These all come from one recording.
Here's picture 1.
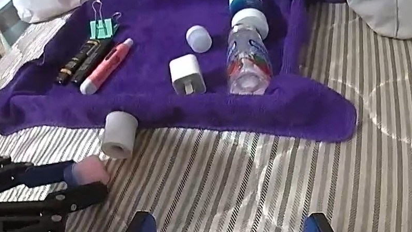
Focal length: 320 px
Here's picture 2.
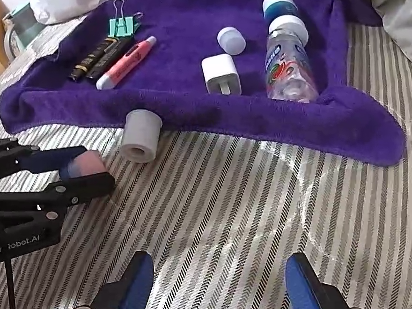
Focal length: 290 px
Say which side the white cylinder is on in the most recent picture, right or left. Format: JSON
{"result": "left"}

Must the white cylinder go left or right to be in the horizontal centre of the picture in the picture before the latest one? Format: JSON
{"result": "right"}

